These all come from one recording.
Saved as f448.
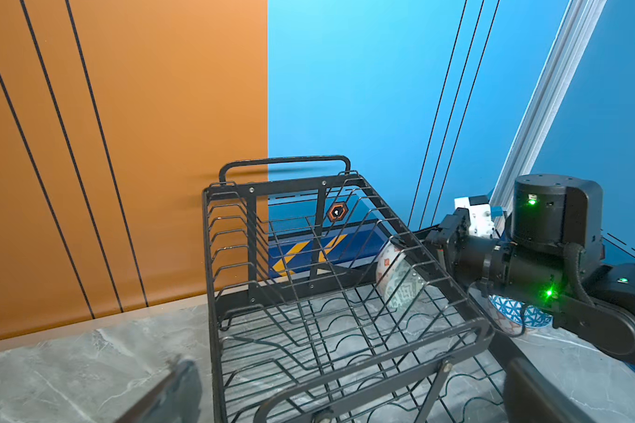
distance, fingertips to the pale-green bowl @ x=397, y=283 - 14 inches.
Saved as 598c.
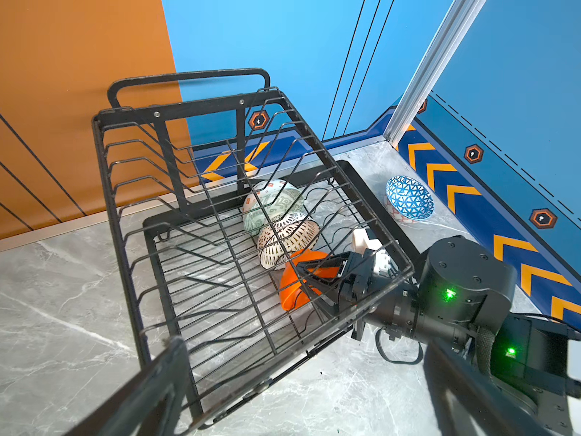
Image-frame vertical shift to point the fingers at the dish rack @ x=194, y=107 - Up.
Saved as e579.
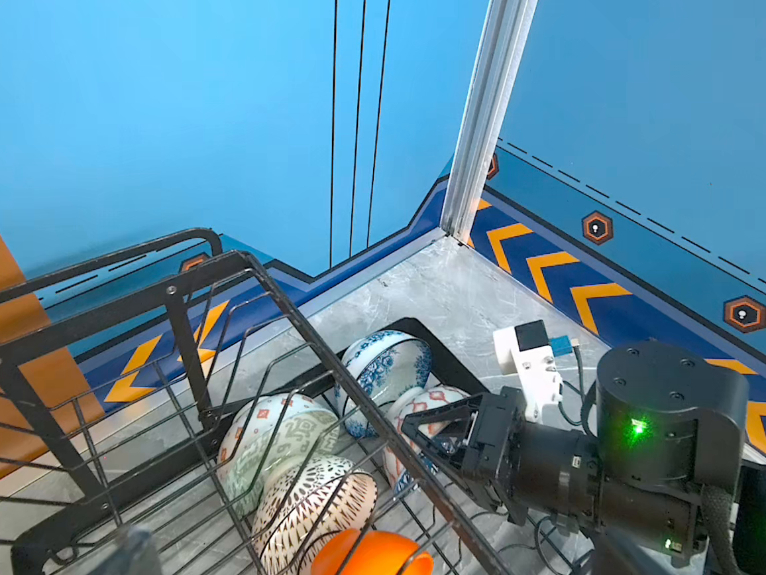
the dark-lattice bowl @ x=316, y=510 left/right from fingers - Left by 2 inches.
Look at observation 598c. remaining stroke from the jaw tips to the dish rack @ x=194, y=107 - 10 inches.
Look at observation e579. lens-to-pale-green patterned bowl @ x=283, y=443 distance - 14 inches.
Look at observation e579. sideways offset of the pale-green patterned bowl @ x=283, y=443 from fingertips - Left by 3 inches.
